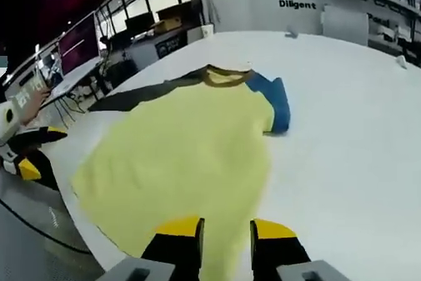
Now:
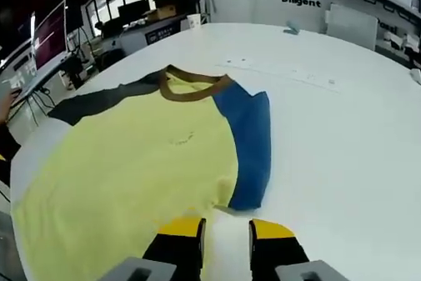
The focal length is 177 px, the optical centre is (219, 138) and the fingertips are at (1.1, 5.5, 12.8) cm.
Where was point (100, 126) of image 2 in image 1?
[155, 109]
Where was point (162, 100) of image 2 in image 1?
[207, 87]
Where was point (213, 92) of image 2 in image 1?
[245, 80]
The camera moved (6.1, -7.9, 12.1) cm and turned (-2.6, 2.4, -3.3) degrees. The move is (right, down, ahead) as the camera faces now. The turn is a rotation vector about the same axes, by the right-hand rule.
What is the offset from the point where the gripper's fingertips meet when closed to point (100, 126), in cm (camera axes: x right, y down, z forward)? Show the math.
Same point in image 1: (155, 109)
Lens distortion: too large to triangulate
Estimated depth ~ 25.8 cm
Right of the camera ~ -20.8 cm
Down from the camera ~ -2.2 cm
From the fingertips = (right, down, depth) - fingertips = (-20.8, -2.2, 25.8) - (1.1, 5.5, 12.8) = (-21.9, -7.7, 13.0) cm
Between the fingers? no
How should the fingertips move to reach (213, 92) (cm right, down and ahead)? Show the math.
Same point in image 1: (245, 80)
Lens distortion: too large to triangulate
Estimated depth ~ 27.7 cm
Right of the camera ~ -1.1 cm
Down from the camera ~ -7.4 cm
From the fingertips = (right, down, depth) - fingertips = (-1.1, -7.4, 27.7) - (1.1, 5.5, 12.8) = (-2.2, -12.9, 14.9) cm
Between the fingers? no
